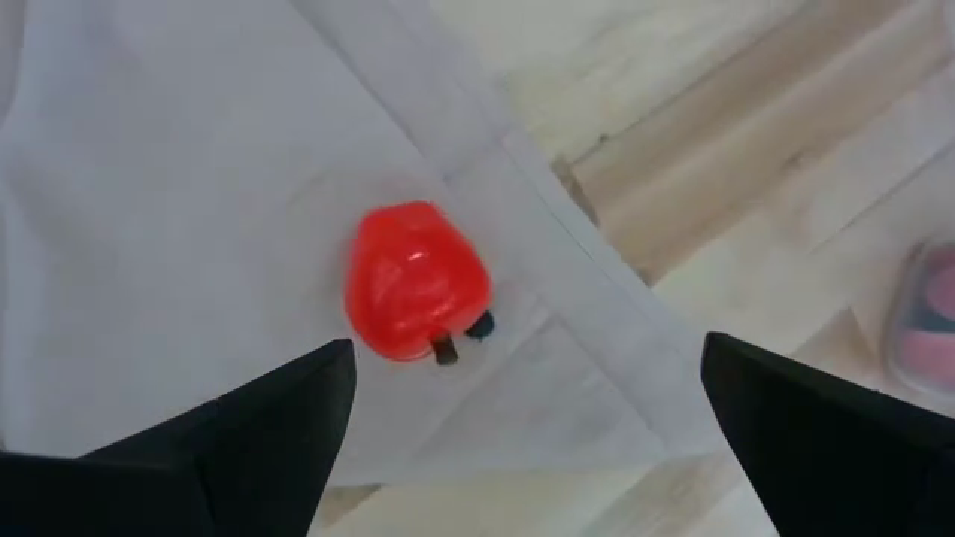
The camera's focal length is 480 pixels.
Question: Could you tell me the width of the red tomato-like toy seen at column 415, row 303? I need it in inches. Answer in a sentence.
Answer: The width of the red tomato-like toy seen at column 415, row 303 is 2.1 in.

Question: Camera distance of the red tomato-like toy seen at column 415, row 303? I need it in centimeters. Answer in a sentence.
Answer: The red tomato-like toy seen at column 415, row 303 has a depth from the camera of 16.9 cm.

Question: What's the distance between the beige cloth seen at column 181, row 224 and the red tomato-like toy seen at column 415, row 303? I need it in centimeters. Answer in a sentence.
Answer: Going straight from the beige cloth seen at column 181, row 224 to the red tomato-like toy seen at column 415, row 303 covers 10.2 cm.

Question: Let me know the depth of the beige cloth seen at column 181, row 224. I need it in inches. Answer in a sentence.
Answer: The z-distance from the camera to the beige cloth seen at column 181, row 224 is 7.4 in.

